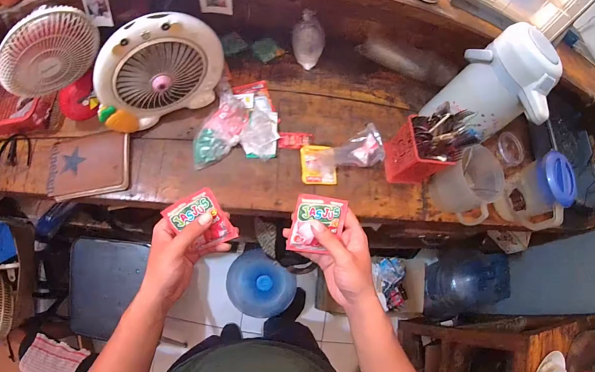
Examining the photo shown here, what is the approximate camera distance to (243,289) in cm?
115.6

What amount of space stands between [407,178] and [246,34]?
53.4cm

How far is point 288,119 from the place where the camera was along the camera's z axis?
0.69m

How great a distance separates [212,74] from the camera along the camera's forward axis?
1.954ft

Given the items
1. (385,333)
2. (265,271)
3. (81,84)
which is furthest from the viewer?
(265,271)

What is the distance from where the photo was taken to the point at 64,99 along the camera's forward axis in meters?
0.60

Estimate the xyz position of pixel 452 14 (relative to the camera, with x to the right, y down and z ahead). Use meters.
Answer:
(0.305, -0.343, 0.487)

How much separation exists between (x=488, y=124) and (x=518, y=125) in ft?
1.50

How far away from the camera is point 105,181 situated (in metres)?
0.56

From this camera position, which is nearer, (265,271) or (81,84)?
(81,84)

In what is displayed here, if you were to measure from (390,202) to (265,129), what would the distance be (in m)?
0.32

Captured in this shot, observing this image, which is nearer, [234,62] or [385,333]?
[385,333]

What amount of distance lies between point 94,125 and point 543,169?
1039mm

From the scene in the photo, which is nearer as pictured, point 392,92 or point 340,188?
point 340,188

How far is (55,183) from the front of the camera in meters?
0.55

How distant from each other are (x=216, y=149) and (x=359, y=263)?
39.7 cm

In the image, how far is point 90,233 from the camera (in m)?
0.98

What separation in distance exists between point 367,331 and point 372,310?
3.1cm

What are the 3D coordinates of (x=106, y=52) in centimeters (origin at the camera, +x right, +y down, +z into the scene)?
(-32.5, -23.8, 42.6)

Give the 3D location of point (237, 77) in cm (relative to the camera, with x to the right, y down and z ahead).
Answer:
(-14.4, -26.3, 71.2)

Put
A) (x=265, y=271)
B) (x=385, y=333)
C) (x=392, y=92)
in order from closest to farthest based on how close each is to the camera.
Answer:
(x=385, y=333), (x=392, y=92), (x=265, y=271)

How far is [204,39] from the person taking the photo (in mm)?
518

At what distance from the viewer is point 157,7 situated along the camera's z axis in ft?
1.72
